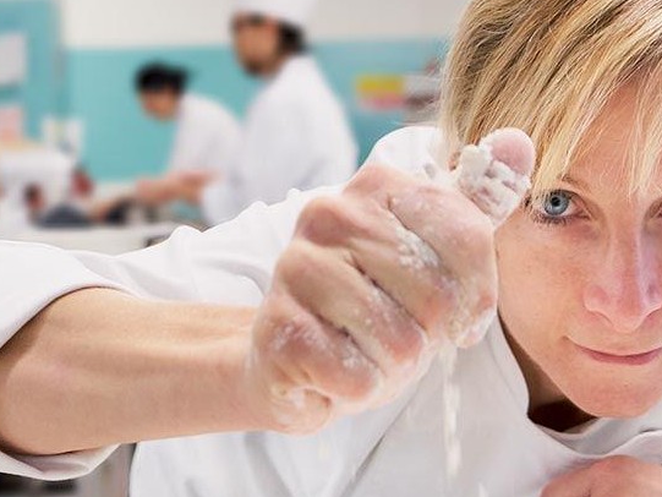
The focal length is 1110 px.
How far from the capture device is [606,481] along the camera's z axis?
1070 millimetres

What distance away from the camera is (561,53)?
988 millimetres

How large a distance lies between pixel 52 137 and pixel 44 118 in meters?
0.05

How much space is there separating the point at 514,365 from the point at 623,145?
0.73 ft

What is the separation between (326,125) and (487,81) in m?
0.62

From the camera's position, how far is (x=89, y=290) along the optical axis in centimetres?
96

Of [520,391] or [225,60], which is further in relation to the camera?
[225,60]

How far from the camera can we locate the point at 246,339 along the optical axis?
88cm

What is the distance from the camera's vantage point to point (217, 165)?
85.6 inches

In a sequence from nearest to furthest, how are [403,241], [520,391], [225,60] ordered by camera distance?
[403,241] < [520,391] < [225,60]

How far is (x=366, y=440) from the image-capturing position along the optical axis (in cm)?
107

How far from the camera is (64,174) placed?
2.56 metres

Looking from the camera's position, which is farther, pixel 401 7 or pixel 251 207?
pixel 401 7

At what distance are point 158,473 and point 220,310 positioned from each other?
27 centimetres

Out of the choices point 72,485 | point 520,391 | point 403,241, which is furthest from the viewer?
point 72,485

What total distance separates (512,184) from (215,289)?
0.28 meters

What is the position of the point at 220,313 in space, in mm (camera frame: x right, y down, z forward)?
(-95, 57, 950)

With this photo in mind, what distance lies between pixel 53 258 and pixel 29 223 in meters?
1.38

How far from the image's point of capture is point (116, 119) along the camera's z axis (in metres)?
2.81

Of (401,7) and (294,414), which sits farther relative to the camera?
(401,7)

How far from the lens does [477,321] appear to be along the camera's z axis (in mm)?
890

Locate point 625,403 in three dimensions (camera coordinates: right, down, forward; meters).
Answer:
(0.27, 0.15, 1.07)

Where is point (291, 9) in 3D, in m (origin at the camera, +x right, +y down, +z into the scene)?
(-0.08, -0.45, 2.10)
